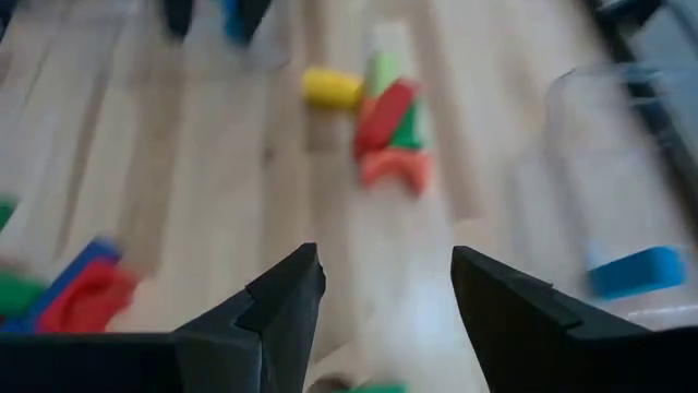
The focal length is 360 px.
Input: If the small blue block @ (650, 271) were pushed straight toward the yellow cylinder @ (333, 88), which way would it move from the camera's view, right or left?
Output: left
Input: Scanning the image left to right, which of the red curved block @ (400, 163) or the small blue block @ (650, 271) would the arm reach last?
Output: the small blue block
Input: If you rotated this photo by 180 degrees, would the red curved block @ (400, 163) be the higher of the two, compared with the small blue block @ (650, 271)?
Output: no
